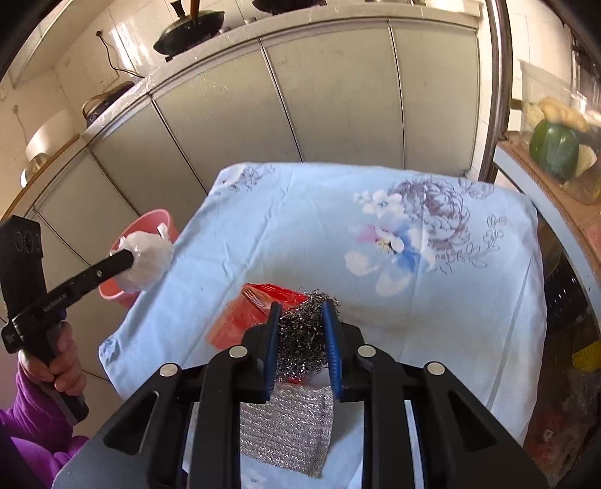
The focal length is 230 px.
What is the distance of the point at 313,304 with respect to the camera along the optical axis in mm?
136

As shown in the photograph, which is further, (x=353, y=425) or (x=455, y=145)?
(x=455, y=145)

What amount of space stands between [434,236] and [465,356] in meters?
0.137

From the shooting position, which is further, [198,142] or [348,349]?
[198,142]

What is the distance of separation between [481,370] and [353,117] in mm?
767

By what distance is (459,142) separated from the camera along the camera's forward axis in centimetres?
73.2

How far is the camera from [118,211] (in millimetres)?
750

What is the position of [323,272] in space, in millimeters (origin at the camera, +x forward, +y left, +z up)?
(246, -24, -25)

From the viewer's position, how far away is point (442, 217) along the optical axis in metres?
0.241

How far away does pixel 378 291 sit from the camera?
215mm

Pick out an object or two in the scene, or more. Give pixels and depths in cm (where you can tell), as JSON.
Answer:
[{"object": "silver sponge cloth", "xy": [285, 429], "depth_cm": 14.7}, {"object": "steel wool scrubber", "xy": [300, 338], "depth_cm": 12.9}, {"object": "red wrapper", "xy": [240, 319]}]

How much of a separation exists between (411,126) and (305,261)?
75.1cm

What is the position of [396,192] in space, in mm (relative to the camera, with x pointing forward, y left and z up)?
(280, -126, 73)

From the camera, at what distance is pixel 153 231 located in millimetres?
462

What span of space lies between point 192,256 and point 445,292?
12.94 inches

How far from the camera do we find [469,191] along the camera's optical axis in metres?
0.235

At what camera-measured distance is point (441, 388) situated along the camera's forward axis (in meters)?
0.055
